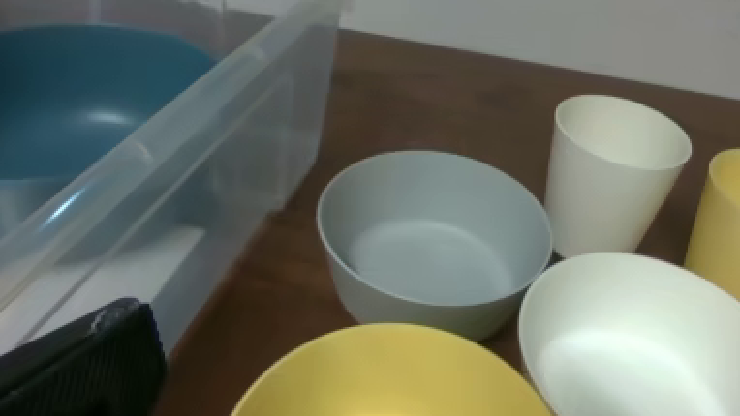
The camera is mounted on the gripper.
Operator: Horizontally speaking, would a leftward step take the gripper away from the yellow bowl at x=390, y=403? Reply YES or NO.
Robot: NO.
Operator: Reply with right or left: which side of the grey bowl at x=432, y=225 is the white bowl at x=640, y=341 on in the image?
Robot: right
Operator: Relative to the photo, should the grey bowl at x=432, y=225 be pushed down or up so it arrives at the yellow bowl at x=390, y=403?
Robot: down
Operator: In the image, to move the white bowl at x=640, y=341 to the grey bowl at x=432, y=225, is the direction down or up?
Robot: up
